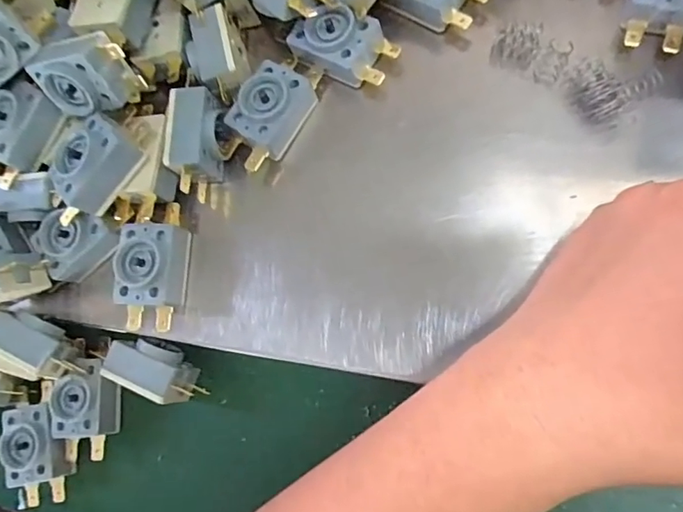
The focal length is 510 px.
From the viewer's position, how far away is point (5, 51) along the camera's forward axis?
0.731 feet

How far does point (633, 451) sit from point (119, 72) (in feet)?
0.76

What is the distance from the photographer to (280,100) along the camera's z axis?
9.00 inches

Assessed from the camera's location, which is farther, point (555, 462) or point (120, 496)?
point (120, 496)

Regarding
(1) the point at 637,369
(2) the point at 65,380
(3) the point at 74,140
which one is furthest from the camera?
(2) the point at 65,380

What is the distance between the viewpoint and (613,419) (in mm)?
140

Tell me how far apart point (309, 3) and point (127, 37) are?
83 mm

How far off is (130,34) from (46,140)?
63 millimetres

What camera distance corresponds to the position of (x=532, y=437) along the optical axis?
0.15 m

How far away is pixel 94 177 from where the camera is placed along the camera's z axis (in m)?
0.22

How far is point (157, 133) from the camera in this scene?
0.756ft

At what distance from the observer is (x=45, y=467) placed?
0.819 ft

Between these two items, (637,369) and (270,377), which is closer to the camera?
(637,369)

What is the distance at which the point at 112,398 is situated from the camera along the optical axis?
0.843ft

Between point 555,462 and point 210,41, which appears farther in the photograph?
point 210,41

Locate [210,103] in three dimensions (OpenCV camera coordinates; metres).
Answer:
(-0.060, -0.069, 0.234)

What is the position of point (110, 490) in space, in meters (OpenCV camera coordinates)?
(-0.115, 0.117, 0.256)

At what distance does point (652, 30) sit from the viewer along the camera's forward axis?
8.49 inches

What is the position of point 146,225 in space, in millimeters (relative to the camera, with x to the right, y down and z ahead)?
(-88, -14, 232)

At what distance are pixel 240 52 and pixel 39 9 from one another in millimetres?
90

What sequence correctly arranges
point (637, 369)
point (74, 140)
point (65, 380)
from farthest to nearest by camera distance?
point (65, 380) → point (74, 140) → point (637, 369)

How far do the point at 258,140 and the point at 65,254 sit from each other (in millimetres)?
104

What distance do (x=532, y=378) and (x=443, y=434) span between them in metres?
0.03
